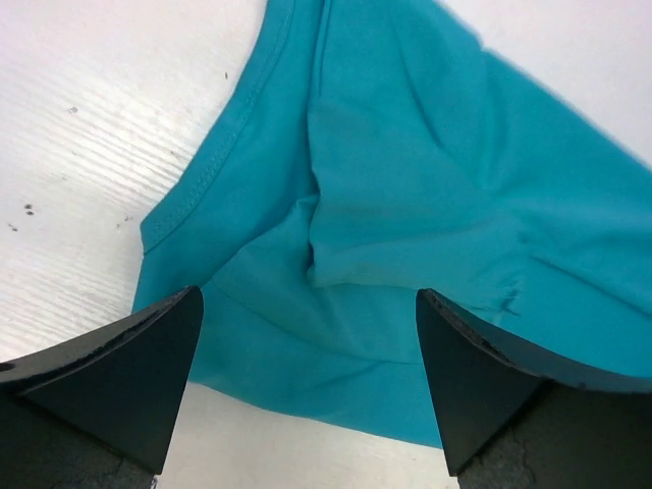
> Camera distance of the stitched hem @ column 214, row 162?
I'd estimate 21.0 centimetres.
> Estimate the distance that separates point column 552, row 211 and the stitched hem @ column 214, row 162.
Approximately 24.5 centimetres.
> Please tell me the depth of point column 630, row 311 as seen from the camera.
It's roughly 32.9 centimetres from the lens.
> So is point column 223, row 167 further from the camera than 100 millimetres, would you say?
Yes.
